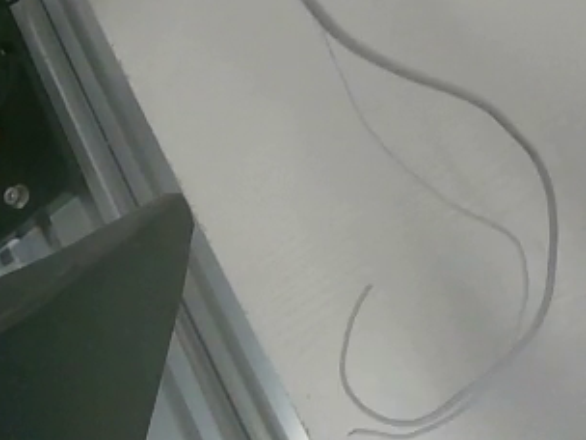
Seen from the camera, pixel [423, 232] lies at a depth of 35.6 cm.
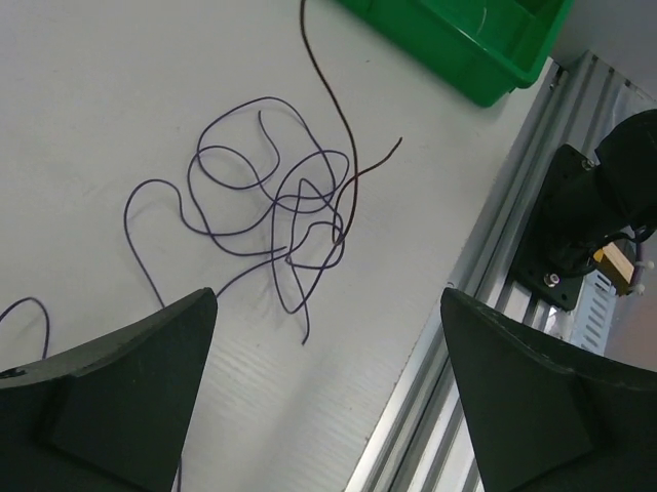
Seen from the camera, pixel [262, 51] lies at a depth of 38.4 cm.
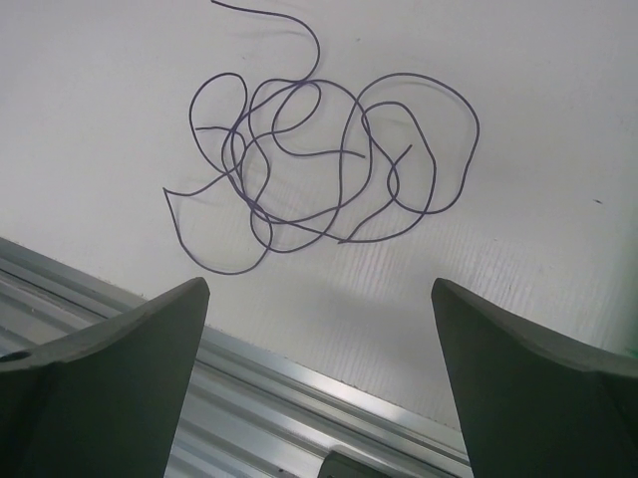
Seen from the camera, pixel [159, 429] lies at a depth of 10.7 cm.
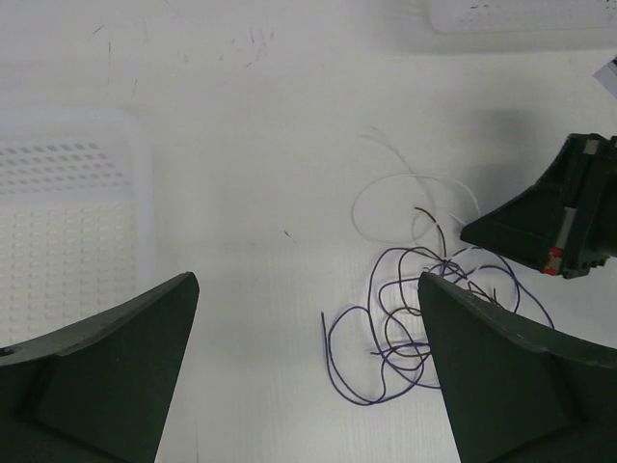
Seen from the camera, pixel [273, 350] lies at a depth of 34.4 cm.
